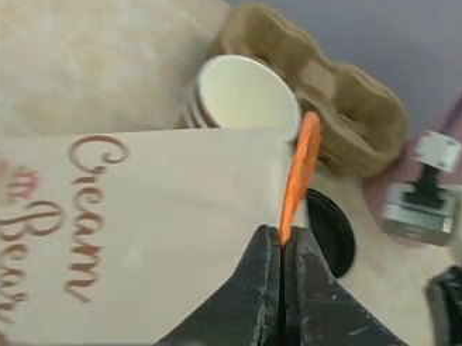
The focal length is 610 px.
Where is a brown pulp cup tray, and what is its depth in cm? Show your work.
Position in the image: (355, 103)
Opposite edges: (232, 9), (393, 161)
Apparent size = sqrt((393 - 232)**2 + (161 - 9)**2) = 221 px
Physical size ~ 21.8 cm
Depth = focal length * physical size / apparent size = 610 * 21.8 / 221 = 60.2 cm
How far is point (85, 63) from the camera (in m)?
0.561
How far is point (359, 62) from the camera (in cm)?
80.5
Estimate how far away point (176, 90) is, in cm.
60.3
